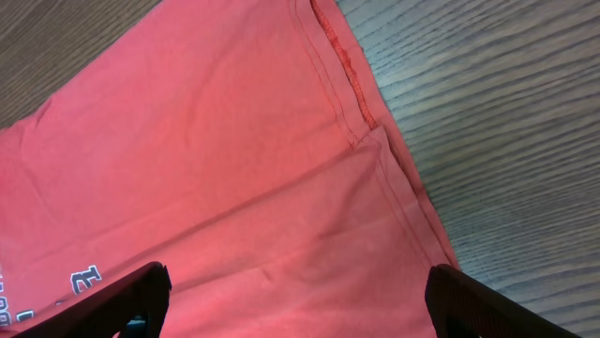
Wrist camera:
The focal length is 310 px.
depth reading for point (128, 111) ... 29 cm
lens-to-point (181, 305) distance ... 31 cm
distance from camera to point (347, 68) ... 22 cm
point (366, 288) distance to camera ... 25 cm
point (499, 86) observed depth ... 20 cm
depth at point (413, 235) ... 23 cm
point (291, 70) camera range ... 24 cm
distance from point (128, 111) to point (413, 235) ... 28 cm
